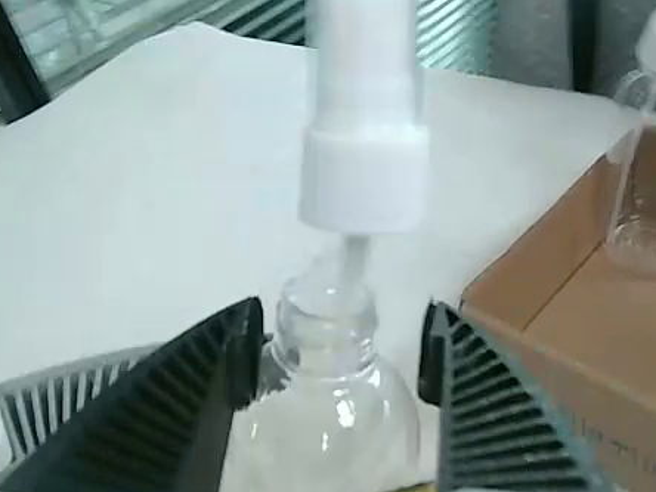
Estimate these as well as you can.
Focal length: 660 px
Euclidean the surface at column 585, row 158–the surface at column 517, row 27 (cm): 14.3
the surface at column 302, row 256 depth (cm): 43.0
more remote of the surface at column 517, row 27 and the surface at column 209, row 56: surface at column 209, row 56
estimated depth of the surface at column 149, row 421 (cm): 9.7
the surface at column 585, row 158 vs the surface at column 197, row 149 nearer camera: surface at column 585, row 158
Euclidean the surface at column 89, row 485–the surface at column 209, row 56 (cm): 66.5
depth at the surface at column 89, row 485 (cm): 8.5
